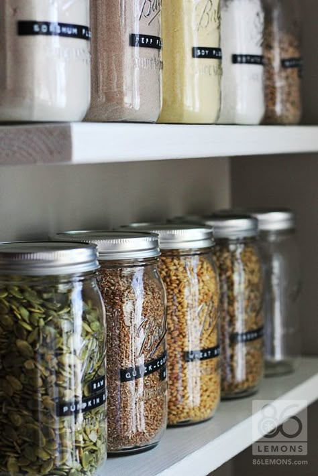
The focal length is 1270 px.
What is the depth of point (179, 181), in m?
1.33
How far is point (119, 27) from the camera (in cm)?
94.5
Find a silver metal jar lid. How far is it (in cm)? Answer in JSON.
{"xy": [118, 244], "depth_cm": 101.0}
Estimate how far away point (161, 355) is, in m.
1.04
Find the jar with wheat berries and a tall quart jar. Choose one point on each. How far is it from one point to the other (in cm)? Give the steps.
Jar with wheat berries: at (190, 320), depth ≈ 109.8 cm
Tall quart jar: at (133, 337), depth ≈ 100.7 cm
Difference in the image plane ≈ 4.9 cm
Depth difference = 109.8 − 100.7 = 9.1 cm
Straight-line distance = √(difference in the image plane² + depth difference²) = √(4.9² + 9.1²) = 10.3 cm
